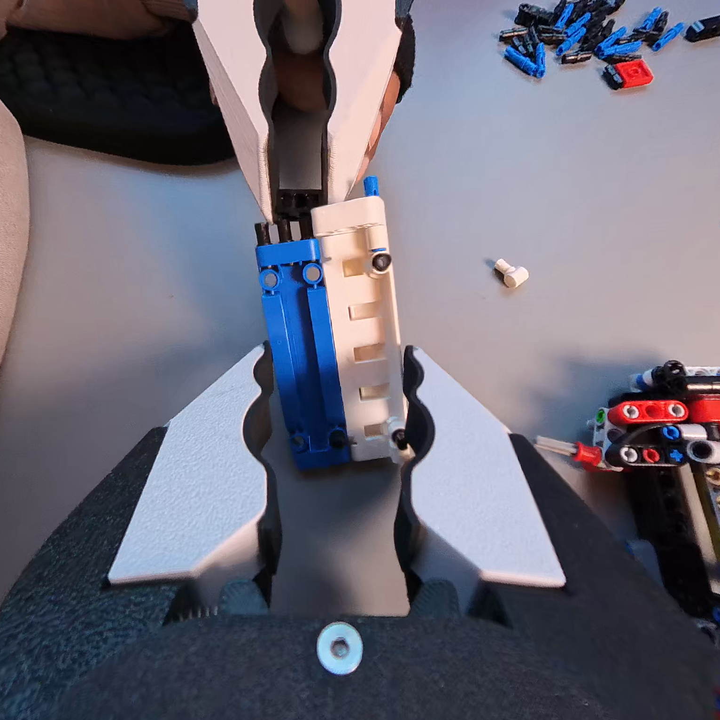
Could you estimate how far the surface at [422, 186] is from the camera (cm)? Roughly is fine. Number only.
22
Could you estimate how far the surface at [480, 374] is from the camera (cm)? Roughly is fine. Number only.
18
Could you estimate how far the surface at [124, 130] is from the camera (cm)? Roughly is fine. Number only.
21
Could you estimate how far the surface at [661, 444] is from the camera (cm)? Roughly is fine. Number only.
14
